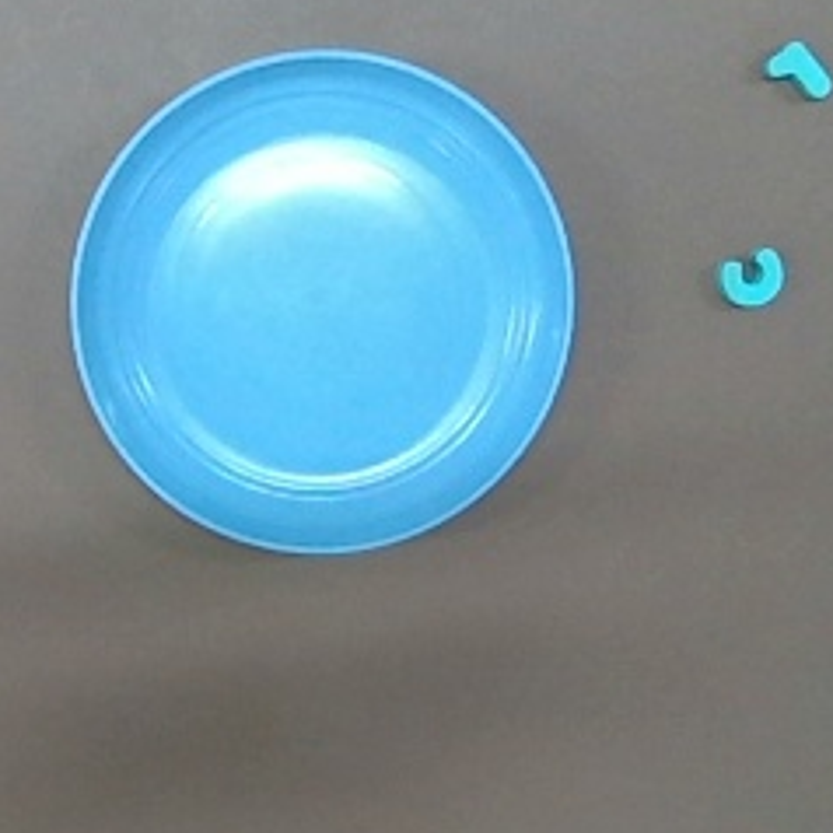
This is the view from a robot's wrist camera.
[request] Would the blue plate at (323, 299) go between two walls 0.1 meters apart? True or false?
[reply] False
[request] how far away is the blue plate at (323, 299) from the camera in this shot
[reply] Roughly 21.6 inches
